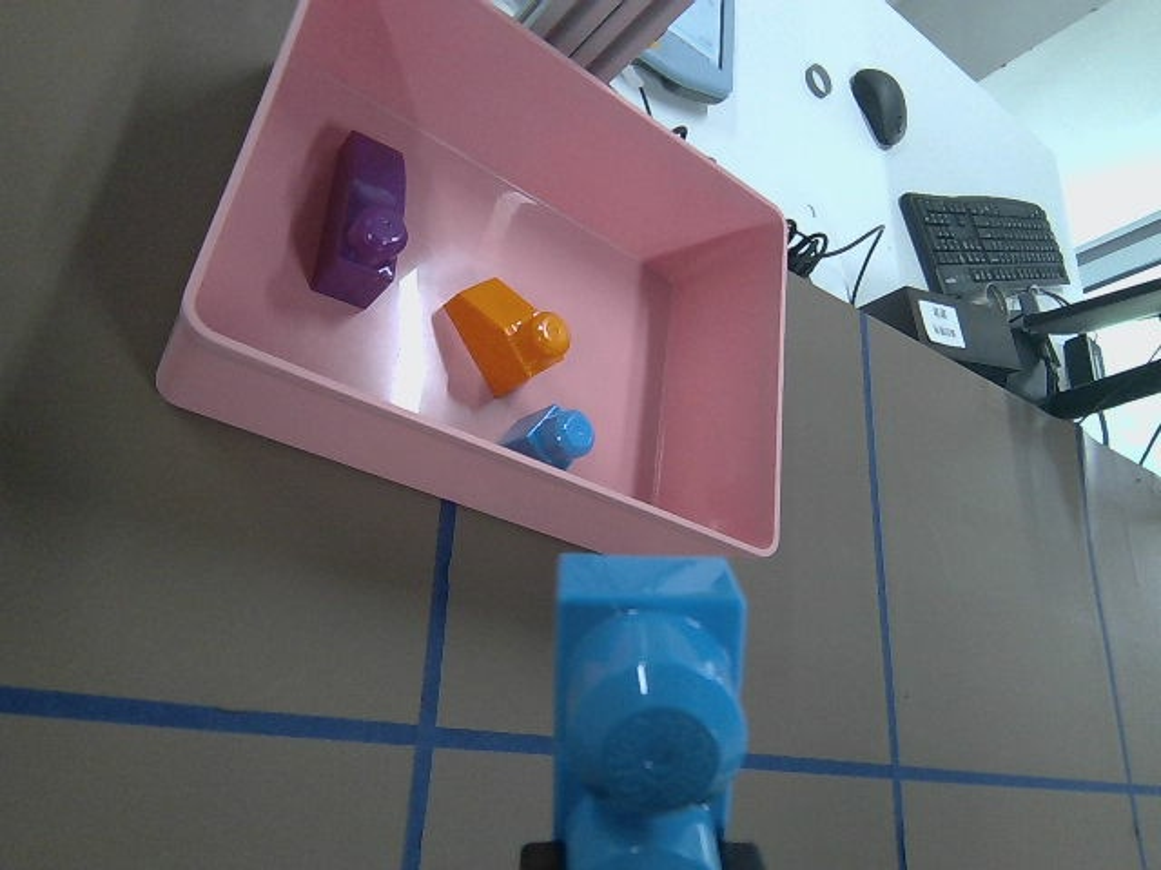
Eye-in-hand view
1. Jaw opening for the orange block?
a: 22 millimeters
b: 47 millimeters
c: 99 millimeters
b
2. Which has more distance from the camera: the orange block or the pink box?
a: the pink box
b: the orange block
a
